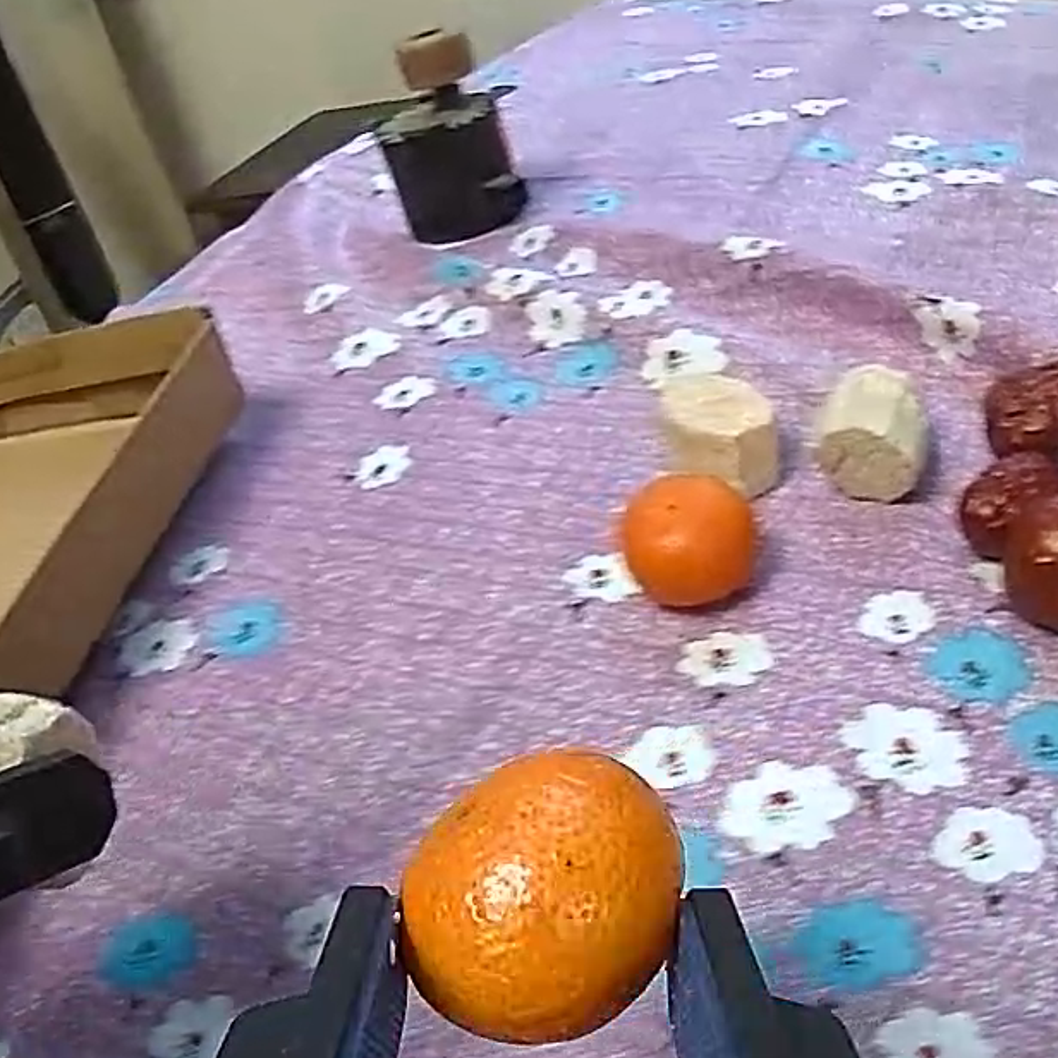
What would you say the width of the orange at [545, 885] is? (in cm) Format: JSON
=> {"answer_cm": 3.1}
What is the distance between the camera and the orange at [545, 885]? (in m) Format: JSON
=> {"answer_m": 0.110}
